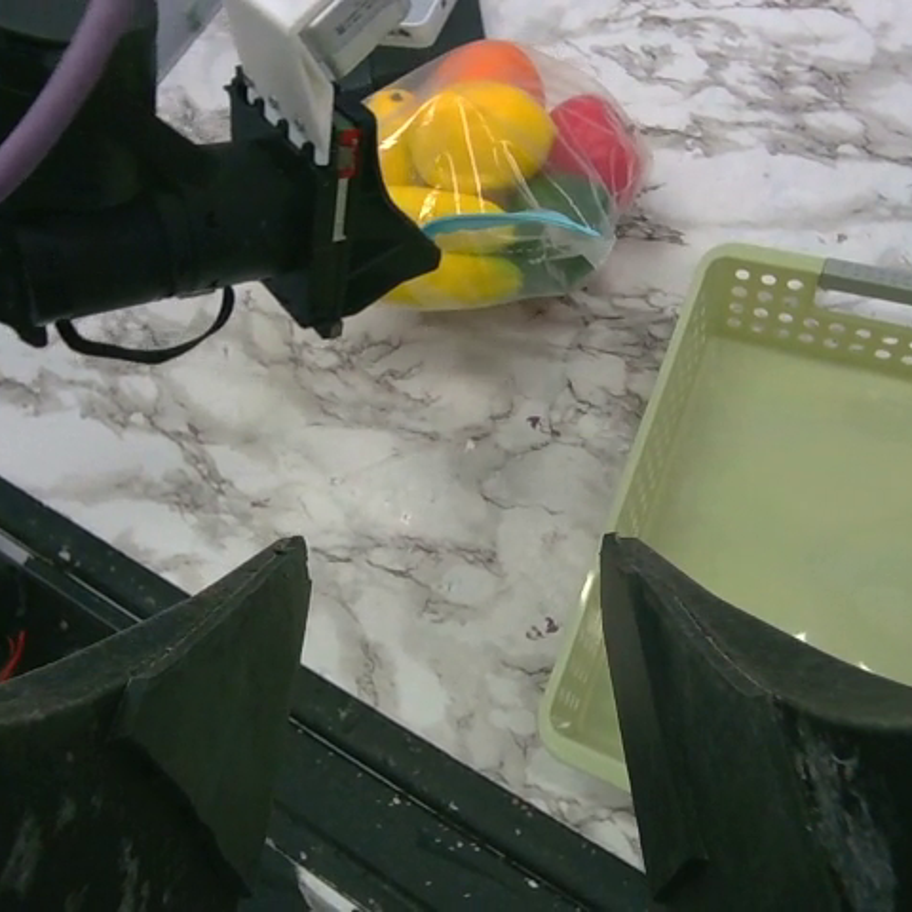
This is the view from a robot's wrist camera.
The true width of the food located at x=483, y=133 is 8 cm.
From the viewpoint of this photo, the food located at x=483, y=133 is 41 cm away.
